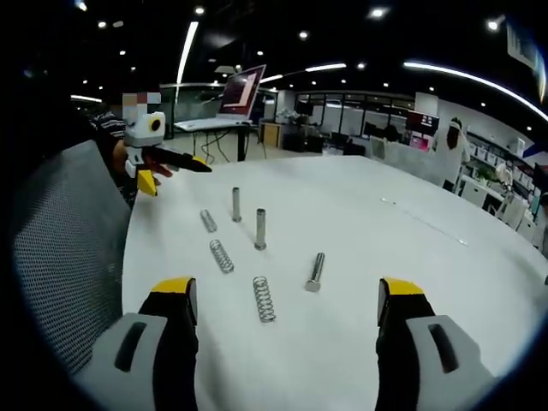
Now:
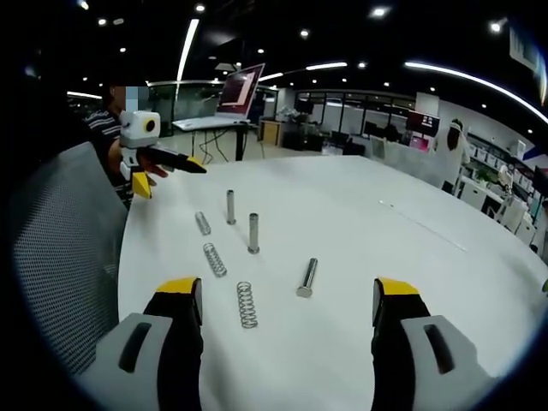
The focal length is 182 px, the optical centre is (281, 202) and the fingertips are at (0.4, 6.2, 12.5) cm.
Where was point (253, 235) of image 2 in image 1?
[260, 232]
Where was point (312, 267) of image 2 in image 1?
[319, 262]
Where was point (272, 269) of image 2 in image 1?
[280, 264]
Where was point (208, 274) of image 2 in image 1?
[215, 270]
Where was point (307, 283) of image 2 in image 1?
[316, 278]
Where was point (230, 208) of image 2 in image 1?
[236, 205]
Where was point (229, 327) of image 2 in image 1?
[233, 324]
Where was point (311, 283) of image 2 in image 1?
[319, 278]
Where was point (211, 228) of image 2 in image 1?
[217, 225]
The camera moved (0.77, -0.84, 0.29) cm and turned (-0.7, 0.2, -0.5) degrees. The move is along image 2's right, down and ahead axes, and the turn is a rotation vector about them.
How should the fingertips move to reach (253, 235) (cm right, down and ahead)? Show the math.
Same point in image 1: (260, 232)
Lens distortion: small
Corrected for the turn = (260, 232) rotated by (0.7, -0.2, 0.5) degrees = (259, 230)
Shift in x = 259 − 253 = 6 px, too small to triangulate
Depth by eye ≈ 23.4 cm
Right of the camera ≈ -3.7 cm
Down from the camera ≈ 4.4 cm
From the fingertips = (right, down, depth) − fingertips = (-3.7, 4.4, 23.4) − (0.4, 6.2, 12.5) = (-4.1, -1.8, 10.9) cm
If I closed now, would that point be between the fingertips? no
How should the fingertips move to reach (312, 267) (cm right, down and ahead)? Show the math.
Same point in image 1: (319, 262)
Lens distortion: small
Corrected for the turn = (319, 262) rotated by (0.7, -0.2, 0.5) degrees = (318, 260)
Shift in y = 260 − 267 = -7 px, too small to triangulate
Depth by eye ≈ 21.9 cm
Right of the camera ≈ 3.9 cm
Down from the camera ≈ 8.3 cm
From the fingertips = (right, down, depth) − fingertips = (3.9, 8.3, 21.9) − (0.4, 6.2, 12.5) = (3.5, 2.1, 9.4) cm
If I closed now, would that point be between the fingertips? no
